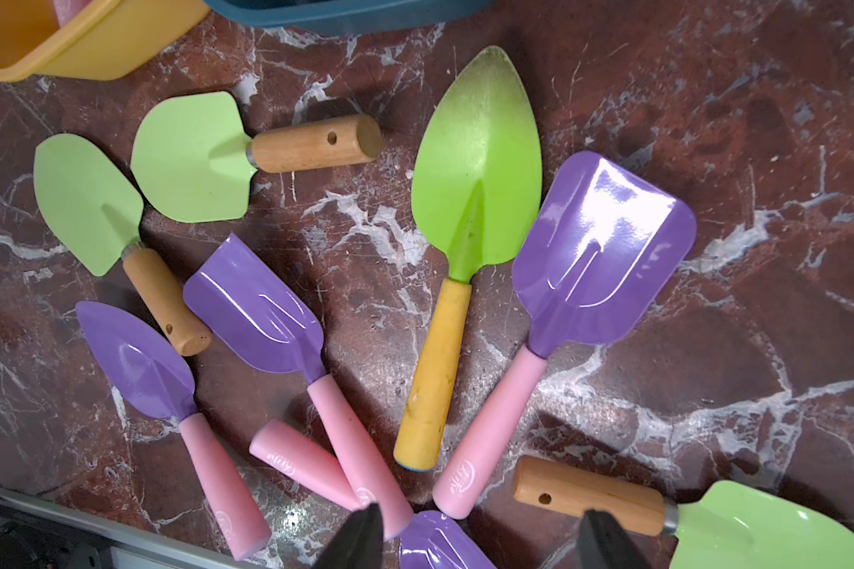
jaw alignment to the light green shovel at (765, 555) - right 154 mm, down 141 mm
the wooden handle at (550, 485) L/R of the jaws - right
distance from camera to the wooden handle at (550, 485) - 230 mm
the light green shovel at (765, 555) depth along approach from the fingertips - 87 mm
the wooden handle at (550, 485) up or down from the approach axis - down
